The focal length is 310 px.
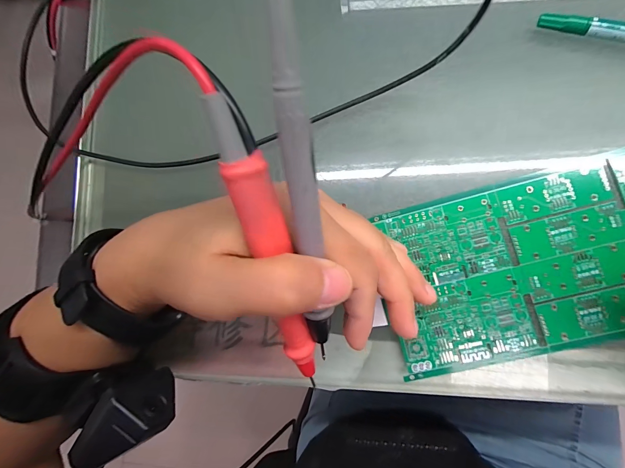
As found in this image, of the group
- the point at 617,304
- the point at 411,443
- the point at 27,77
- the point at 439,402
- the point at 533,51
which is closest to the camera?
the point at 617,304

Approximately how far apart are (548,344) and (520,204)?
81 millimetres

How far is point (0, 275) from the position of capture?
7.83 inches

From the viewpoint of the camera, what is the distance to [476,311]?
0.179 metres

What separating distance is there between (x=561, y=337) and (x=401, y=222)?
4.29 inches

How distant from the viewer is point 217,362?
21.3 centimetres

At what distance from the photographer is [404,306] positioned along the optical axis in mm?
152

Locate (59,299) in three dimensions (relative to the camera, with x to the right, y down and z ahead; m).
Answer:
(-0.111, 0.029, 0.140)

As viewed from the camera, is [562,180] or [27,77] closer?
[562,180]

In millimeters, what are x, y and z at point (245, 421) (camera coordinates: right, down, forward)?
(-219, 619, 1028)

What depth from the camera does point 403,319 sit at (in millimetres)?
153

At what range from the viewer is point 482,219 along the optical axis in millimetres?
184

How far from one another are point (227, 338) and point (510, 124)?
8.92 inches

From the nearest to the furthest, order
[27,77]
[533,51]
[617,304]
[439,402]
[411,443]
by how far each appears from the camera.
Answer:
[617,304] < [533,51] < [27,77] < [411,443] < [439,402]

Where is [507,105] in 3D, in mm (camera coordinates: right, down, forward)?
(119, -78, 188)

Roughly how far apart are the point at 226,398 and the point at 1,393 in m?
0.971

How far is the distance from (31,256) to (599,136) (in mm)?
384

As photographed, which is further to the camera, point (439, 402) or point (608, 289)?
point (439, 402)

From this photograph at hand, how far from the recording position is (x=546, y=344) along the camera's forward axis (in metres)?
0.171

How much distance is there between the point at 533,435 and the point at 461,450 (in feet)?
0.330

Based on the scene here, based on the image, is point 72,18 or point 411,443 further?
point 411,443

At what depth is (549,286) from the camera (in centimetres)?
17.3

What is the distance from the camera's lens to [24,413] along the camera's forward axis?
0.162m
